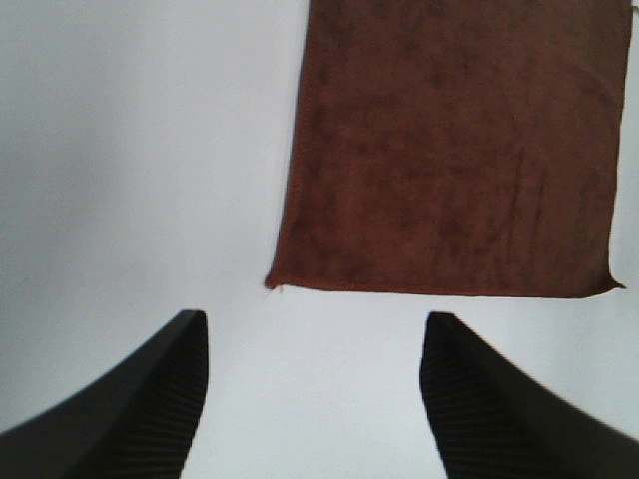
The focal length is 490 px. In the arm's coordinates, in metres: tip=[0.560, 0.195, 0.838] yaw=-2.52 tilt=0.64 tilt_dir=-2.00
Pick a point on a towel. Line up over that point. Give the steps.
Towel: pixel (454, 150)
Spot straight below the gripper: (170, 274)
Gap right in the image ≈ 0.183 m
Gap up in the image ≈ 0.065 m
Image right, in the arm's axes = (cos(yaw), sin(yaw)) = (cos(-2.52), sin(-2.52)) = (-0.813, -0.582)
Image up, in the arm's axes = (-sin(yaw), cos(yaw)) = (0.582, -0.813)
Move = gap right · image right + gap up · image up = 0.183 · (-0.813, -0.582) + 0.065 · (0.582, -0.813) = (-0.111, -0.159) m
Target = tip + move = (0.560, 0.195) + (-0.111, -0.159) = (0.449, 0.036) m
Length of the move = √((-0.111)² + (-0.159)²) = 0.194 m
Lined up before the move (within 0.02 m)? 0.194 ≥ 0.02, so no
